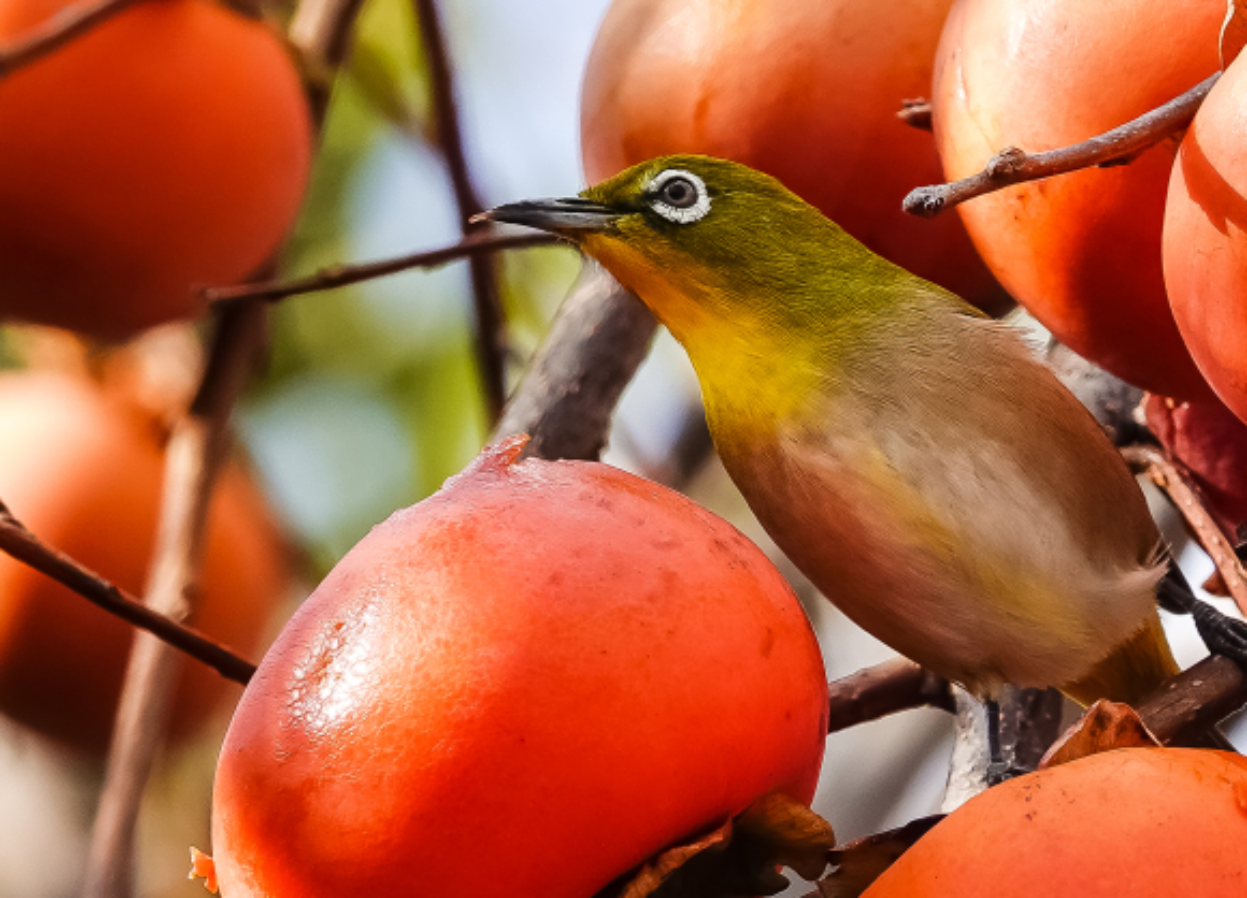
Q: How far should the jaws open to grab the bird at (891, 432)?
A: Maybe 3.3 centimeters.
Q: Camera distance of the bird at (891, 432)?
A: It's 23.7 centimeters away.
